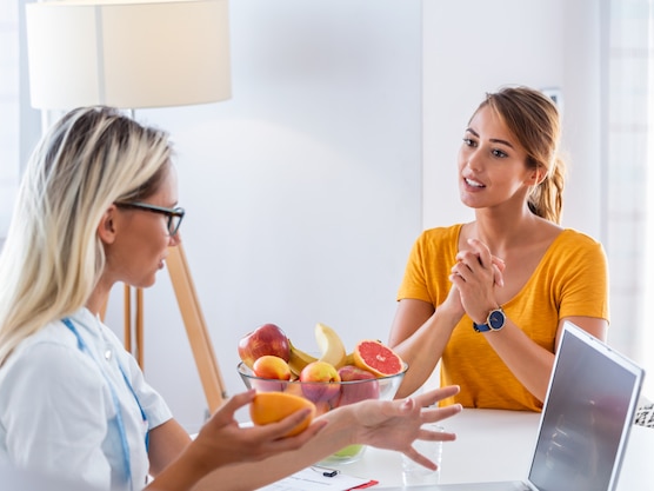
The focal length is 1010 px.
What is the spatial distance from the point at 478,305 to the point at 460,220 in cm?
114

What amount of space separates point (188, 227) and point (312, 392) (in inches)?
75.6

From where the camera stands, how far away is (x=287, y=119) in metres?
3.18

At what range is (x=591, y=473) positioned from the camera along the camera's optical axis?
128 cm

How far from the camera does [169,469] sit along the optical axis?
3.70 ft

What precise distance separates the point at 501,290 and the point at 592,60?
1.51m

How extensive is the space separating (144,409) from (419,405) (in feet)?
1.34

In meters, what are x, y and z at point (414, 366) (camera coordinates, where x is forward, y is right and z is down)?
(2.04, 0.18, 0.24)

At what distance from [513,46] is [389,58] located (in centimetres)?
38

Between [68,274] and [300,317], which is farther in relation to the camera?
[300,317]

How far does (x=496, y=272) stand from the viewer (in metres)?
1.98

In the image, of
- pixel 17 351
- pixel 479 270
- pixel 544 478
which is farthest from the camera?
pixel 479 270

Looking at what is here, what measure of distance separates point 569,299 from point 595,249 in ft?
0.44

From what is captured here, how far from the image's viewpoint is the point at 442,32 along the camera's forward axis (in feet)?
9.80

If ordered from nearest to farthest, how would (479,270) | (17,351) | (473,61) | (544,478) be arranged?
1. (17,351)
2. (544,478)
3. (479,270)
4. (473,61)

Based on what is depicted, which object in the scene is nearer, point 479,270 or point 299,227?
point 479,270

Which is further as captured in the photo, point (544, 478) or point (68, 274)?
point (544, 478)

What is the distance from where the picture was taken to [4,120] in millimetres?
3127

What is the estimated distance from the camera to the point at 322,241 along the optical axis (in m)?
3.21

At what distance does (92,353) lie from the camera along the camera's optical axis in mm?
1232

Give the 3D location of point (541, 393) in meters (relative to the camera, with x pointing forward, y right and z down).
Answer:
(1.95, 0.41, 0.28)

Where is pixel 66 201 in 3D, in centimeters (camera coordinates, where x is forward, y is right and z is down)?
(119, -31, -5)

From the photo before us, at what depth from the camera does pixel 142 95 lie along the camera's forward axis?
2.66 metres
